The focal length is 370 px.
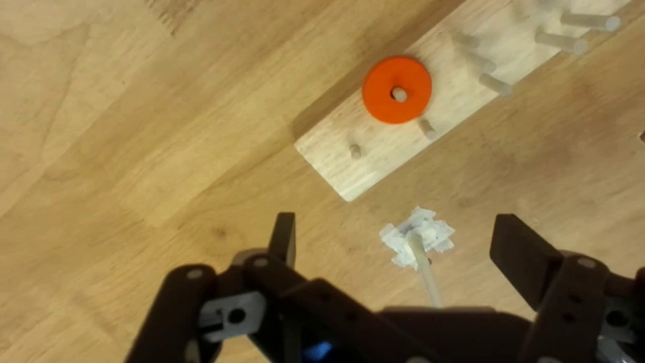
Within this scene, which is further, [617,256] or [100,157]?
[617,256]

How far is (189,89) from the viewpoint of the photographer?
22.5 cm

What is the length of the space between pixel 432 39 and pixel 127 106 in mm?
186

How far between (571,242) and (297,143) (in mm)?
209

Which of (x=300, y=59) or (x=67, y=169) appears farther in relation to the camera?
(x=67, y=169)

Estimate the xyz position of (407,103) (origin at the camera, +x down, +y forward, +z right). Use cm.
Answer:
(-4.5, 20.5, 4.7)

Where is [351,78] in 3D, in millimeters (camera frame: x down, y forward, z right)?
(-63, 220, 17)

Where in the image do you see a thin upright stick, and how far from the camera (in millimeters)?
(421, 256), 256 millimeters

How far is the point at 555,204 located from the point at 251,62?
22.1 cm

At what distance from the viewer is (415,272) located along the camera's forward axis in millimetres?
282

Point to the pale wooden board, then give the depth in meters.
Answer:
(347, 174), 0.240 meters

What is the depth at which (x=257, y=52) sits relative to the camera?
0.704 ft

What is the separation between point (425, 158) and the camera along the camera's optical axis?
0.241 m

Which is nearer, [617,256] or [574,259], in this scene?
[574,259]

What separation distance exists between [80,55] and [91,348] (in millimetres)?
257

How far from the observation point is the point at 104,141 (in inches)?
9.50

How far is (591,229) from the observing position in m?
0.261

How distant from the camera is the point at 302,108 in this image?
228mm

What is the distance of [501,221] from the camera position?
6.02 inches
